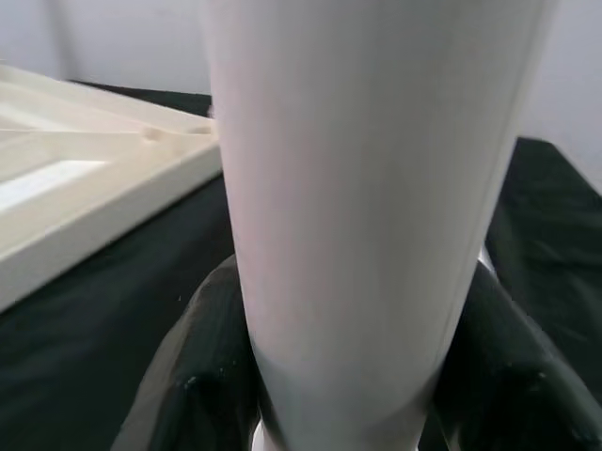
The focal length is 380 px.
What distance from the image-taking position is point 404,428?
6.5 centimetres

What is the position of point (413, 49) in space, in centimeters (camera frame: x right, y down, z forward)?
(1.3, -2.0, 4.4)

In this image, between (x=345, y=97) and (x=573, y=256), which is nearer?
(x=345, y=97)

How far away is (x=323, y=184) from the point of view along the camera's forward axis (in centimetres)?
5.2

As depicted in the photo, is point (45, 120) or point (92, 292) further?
point (45, 120)

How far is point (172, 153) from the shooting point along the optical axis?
0.380 metres

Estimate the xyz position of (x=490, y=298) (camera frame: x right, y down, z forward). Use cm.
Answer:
(3.2, 1.3, 6.3)

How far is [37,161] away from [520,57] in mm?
439

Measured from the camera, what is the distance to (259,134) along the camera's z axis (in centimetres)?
5.3

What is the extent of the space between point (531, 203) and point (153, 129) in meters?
0.397

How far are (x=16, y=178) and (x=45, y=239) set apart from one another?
0.147 m

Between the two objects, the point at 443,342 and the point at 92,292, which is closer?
the point at 443,342

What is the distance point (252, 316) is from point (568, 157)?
0.630 meters

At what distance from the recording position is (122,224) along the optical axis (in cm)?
29.2

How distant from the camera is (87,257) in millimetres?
269

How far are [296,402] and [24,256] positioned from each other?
0.804 ft

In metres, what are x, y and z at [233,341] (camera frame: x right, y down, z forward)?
(-0.011, 0.019, 0.058)

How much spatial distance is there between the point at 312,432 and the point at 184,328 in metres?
0.028

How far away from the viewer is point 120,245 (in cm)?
28.0

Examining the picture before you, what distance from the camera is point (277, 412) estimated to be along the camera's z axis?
0.065 m

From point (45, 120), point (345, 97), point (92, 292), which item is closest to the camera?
point (345, 97)

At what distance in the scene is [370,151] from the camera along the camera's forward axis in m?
0.049

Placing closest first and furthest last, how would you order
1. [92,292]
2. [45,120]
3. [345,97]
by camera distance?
[345,97]
[92,292]
[45,120]
